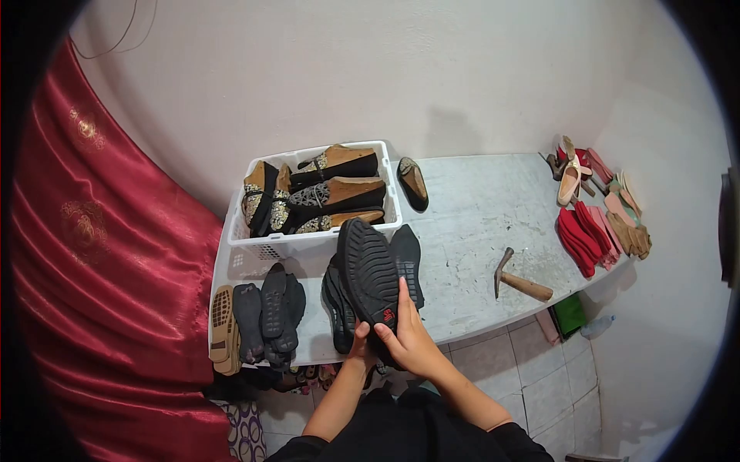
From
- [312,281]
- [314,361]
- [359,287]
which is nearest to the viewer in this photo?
[359,287]

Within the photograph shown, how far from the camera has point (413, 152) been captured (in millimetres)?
887

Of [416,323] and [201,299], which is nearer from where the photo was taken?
[416,323]

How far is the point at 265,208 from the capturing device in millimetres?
598

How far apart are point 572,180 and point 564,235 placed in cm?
30.6

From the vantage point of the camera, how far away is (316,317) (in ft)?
1.948

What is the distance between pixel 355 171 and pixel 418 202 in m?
0.239

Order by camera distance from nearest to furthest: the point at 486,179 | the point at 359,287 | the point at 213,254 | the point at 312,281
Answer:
the point at 359,287, the point at 312,281, the point at 213,254, the point at 486,179

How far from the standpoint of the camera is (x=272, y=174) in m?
0.635

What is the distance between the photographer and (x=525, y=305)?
573mm

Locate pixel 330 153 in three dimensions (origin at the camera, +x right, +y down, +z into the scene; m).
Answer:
(-0.123, -0.204, 0.614)

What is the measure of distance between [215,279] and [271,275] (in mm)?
244

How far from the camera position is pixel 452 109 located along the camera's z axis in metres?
0.730

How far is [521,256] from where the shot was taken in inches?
26.32

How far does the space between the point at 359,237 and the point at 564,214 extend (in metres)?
0.820

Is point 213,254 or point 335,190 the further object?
point 213,254

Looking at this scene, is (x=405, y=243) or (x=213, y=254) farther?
(x=213, y=254)

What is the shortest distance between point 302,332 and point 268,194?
15.06 inches

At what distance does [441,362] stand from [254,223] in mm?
566

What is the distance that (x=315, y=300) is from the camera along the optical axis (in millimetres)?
614

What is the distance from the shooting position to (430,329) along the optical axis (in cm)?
55.8

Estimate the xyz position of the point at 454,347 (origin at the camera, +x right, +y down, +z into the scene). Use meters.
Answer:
(0.445, 0.671, 1.167)

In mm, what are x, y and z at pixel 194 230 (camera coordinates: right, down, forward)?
(-669, 9, 685)
